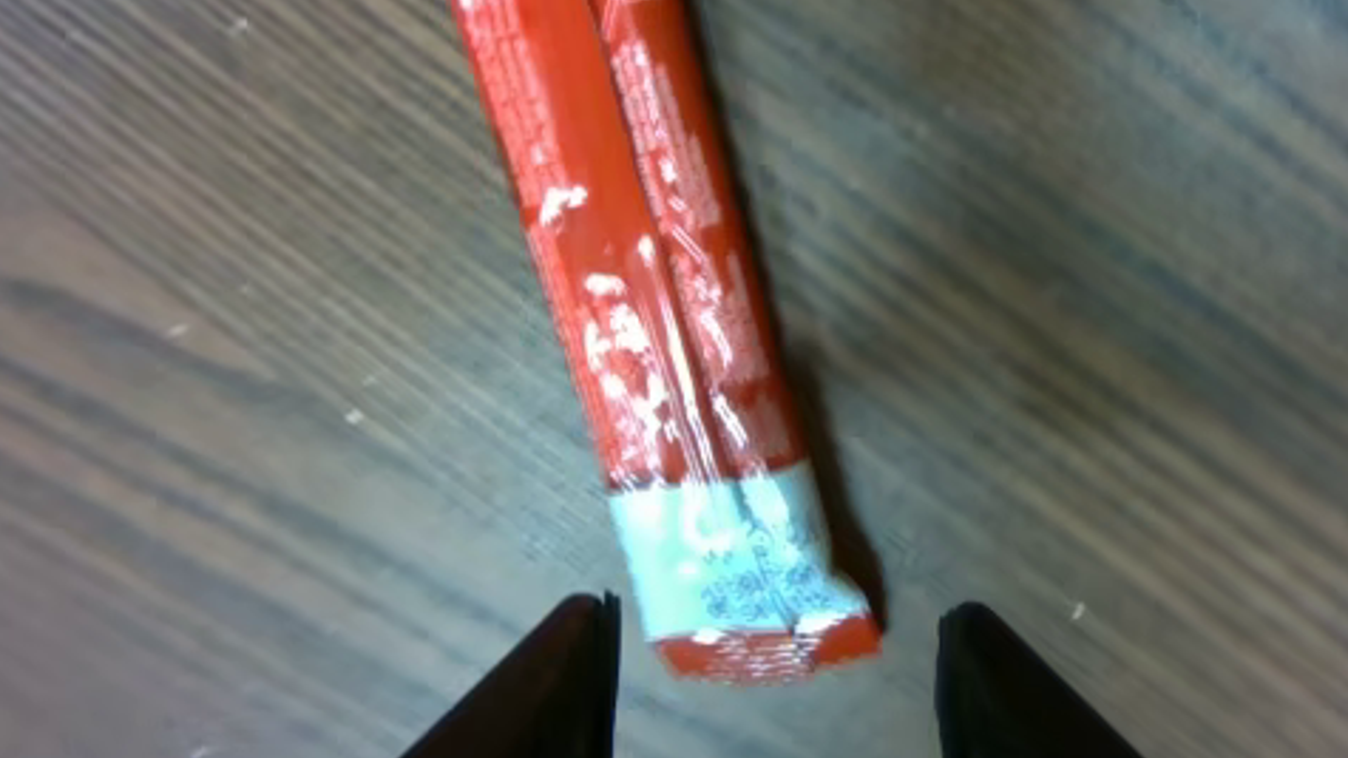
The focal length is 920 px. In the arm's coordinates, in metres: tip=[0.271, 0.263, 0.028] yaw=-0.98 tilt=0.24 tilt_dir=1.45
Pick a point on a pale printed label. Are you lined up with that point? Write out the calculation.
Pale printed label: pixel (725, 543)
Spot straight below the gripper: (821, 524)
Gap right in the picture ≈ -0.012 m
Gap up in the picture ≈ -0.003 m
Picture right, in the arm's axes = (cos(yaw), sin(yaw)) = (cos(-0.98), sin(-0.98)) = (0.557, -0.830)
Picture up, in the arm's axes = (-sin(yaw), cos(yaw)) = (0.830, 0.557)
Move = gap right · picture right + gap up · picture up = -0.012 · (0.557, -0.830) + (-0.003) · (0.830, 0.557) = (-0.009, 0.008) m
Goal = tip + move = (0.271, 0.263) + (-0.009, 0.008) = (0.262, 0.271) m
Length of the move = √((-0.009)² + 0.008²) = 0.012 m
Lined up (within 0.02 m)? 0.012 < 0.02, so yes
